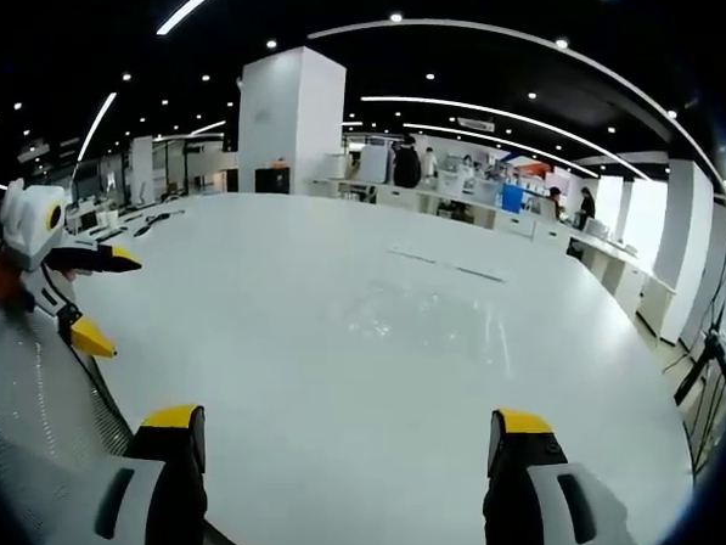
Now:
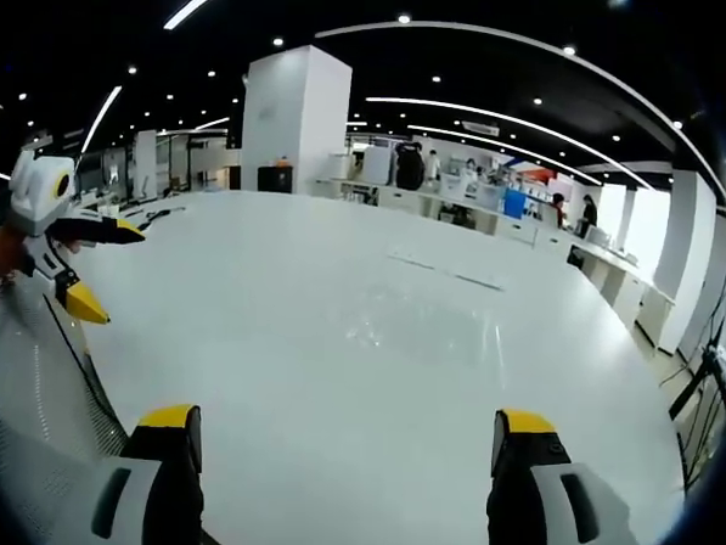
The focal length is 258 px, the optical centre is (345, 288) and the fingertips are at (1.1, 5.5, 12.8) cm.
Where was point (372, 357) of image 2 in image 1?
[373, 353]
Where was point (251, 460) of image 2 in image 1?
[256, 458]
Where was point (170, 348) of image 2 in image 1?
[173, 349]
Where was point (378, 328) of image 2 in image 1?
[379, 321]
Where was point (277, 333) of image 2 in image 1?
[280, 330]
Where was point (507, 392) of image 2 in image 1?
[511, 383]
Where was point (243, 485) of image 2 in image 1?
[249, 484]
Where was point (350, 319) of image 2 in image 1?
[351, 316]
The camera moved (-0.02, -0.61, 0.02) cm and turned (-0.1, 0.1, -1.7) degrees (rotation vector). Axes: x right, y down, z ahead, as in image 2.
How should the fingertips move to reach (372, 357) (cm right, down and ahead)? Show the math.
Same point in image 1: (373, 353)
Lens distortion: small
With the camera's turn undone = (373, 353) rotated by (0.1, -0.1, 1.7) degrees = (371, 353)
Disparity in y = 353 - 357 = -4 px, too small to triangulate
Depth by eye ≈ 29.2 cm
Right of the camera ≈ 3.2 cm
Down from the camera ≈ 7.9 cm
Offset = (right, down, depth) - fingertips = (3.2, 7.9, 29.2) - (1.1, 5.5, 12.8) = (2.1, 2.4, 16.4) cm
Between the fingers? no
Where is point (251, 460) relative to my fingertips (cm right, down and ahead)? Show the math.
Same point in image 1: (256, 458)
Lens distortion: too large to triangulate
Depth by eye ≈ 16.2 cm
Right of the camera ≈ -7.5 cm
Down from the camera ≈ 13.7 cm
Offset = (right, down, depth) - fingertips = (-7.5, 13.7, 16.2) - (1.1, 5.5, 12.8) = (-8.6, 8.2, 3.4) cm
Between the fingers? no
